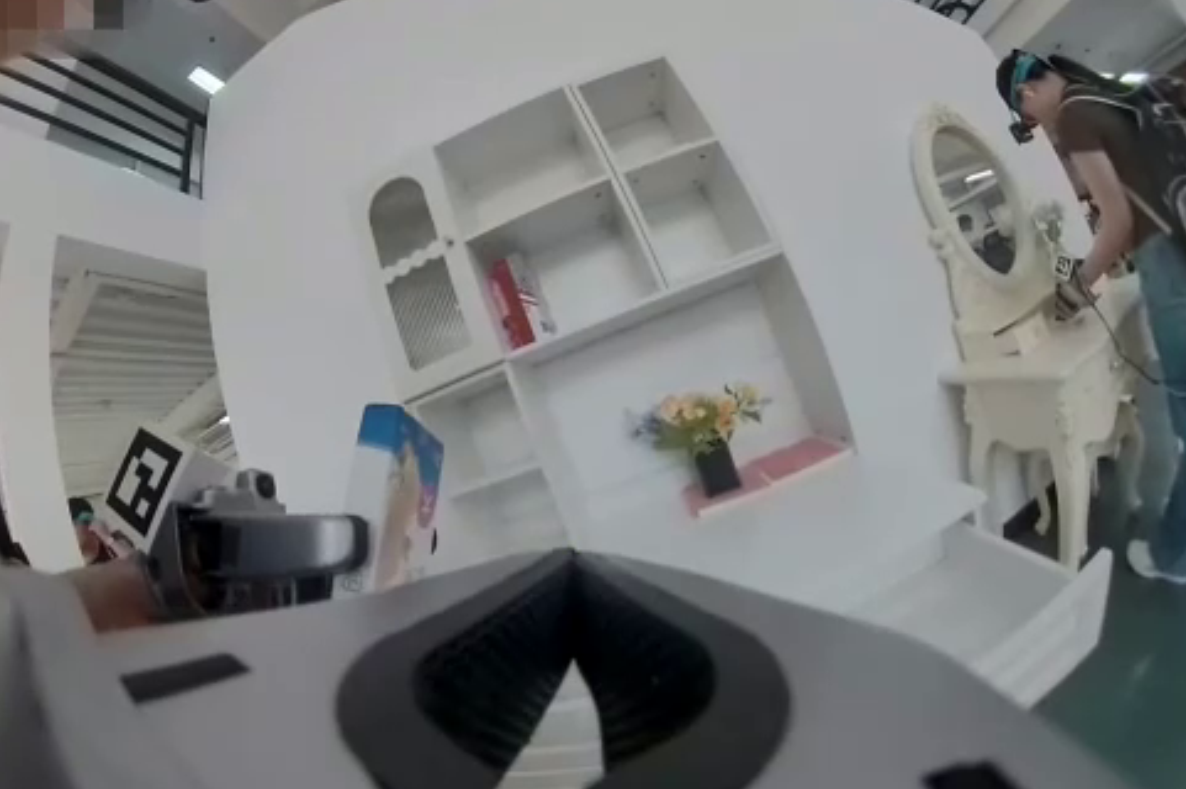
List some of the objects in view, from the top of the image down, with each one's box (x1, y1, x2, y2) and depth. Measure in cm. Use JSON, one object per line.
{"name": "white cabinet", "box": [358, 155, 501, 397], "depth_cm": 87.4}
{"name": "red and white box", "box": [488, 254, 557, 350], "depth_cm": 92.5}
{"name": "flower arrangement in black vase", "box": [634, 382, 769, 498], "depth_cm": 77.1}

